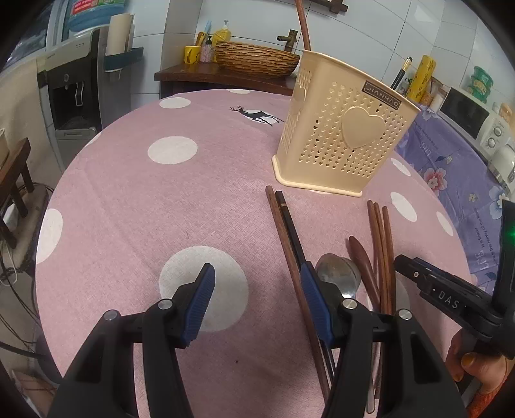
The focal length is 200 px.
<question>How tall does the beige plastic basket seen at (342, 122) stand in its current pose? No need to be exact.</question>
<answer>It's 15 centimetres tall.</answer>
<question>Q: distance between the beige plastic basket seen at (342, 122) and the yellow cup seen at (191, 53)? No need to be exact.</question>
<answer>roughly 100 centimetres</answer>
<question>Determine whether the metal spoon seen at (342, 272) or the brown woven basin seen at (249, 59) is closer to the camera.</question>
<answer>The metal spoon is nearer.</answer>
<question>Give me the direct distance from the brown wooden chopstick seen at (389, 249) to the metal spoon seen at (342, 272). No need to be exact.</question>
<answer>That's roughly 8 centimetres.</answer>
